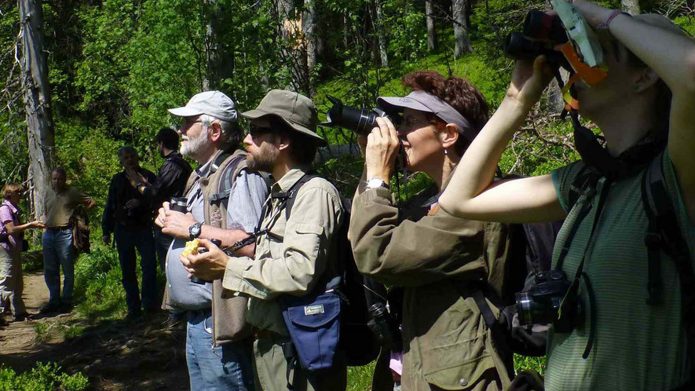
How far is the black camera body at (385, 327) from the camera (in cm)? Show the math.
Edge pixels: (372, 304), (399, 351)
True size ≈ 19.9 cm
Apparent size = √((399 − 372)² + (351 − 304)²) = 54 px
Focal length ≈ 810 px
Distance = focal length × true size ÷ apparent size = 810 × 19.9 ÷ 54 = 298.5 cm
